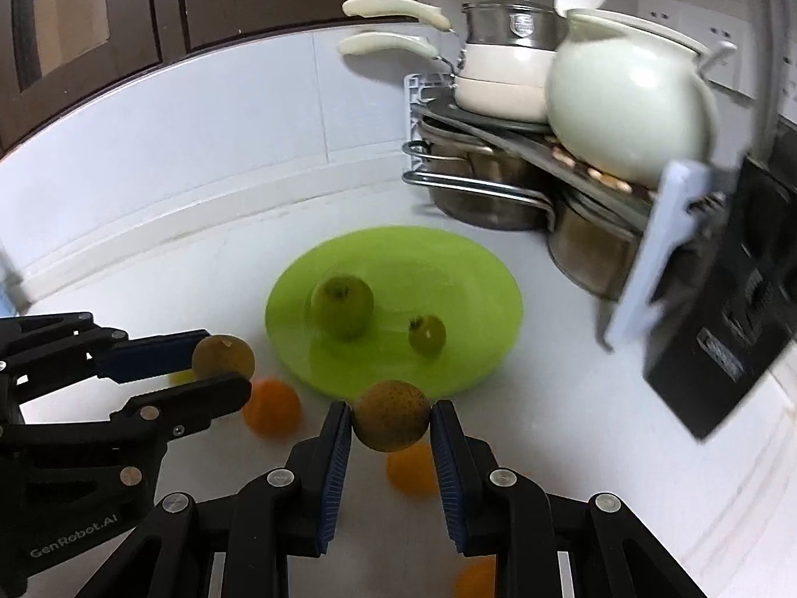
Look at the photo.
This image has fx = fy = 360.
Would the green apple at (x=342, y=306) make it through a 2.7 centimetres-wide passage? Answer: No
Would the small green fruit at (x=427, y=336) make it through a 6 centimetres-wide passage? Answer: Yes
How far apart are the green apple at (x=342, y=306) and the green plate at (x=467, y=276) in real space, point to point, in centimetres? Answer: Roughly 13.4 centimetres.
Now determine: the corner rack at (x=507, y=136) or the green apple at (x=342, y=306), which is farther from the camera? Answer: The corner rack, I'd say.
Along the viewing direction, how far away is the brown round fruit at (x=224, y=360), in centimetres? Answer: Estimated at 13.8 centimetres.
